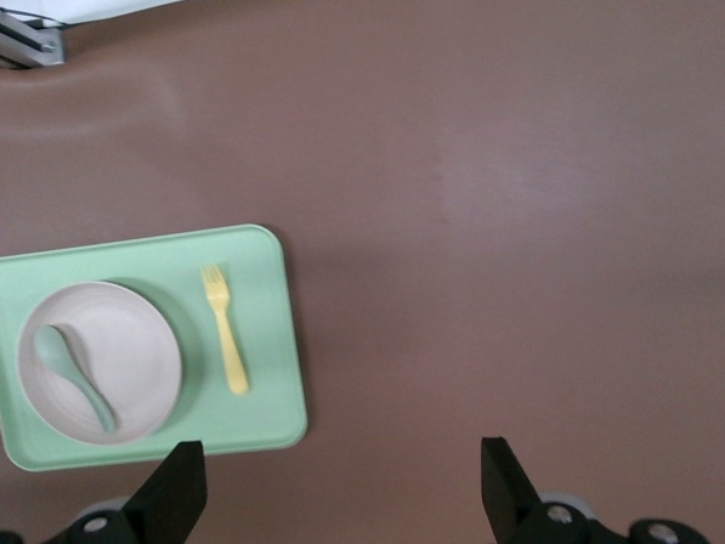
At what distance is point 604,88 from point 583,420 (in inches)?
14.81

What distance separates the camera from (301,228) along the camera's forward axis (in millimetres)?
542

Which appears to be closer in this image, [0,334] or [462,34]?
[462,34]

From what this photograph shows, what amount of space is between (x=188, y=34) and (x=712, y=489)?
801 millimetres

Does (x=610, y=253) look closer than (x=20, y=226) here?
Yes

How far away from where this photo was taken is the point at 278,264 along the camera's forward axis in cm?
54.6

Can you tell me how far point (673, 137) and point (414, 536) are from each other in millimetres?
551

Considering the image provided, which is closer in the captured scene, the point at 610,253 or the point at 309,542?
the point at 610,253

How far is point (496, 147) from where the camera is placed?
51.5 cm

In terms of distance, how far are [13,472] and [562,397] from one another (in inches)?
27.23

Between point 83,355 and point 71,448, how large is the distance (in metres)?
0.126

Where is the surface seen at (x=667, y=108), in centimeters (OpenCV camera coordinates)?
(32.9, -17.7, 49.5)

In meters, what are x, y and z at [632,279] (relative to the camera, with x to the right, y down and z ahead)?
(0.304, 0.009, 0.519)

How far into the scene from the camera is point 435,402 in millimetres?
552

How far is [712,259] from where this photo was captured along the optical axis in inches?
20.04

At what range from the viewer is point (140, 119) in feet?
1.780

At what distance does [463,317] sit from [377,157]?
0.207m

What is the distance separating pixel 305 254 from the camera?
0.545 meters

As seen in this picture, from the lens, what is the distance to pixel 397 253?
53.6 cm

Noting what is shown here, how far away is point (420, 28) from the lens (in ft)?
1.664

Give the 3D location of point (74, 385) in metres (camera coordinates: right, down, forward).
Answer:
(-0.344, 0.136, 0.565)
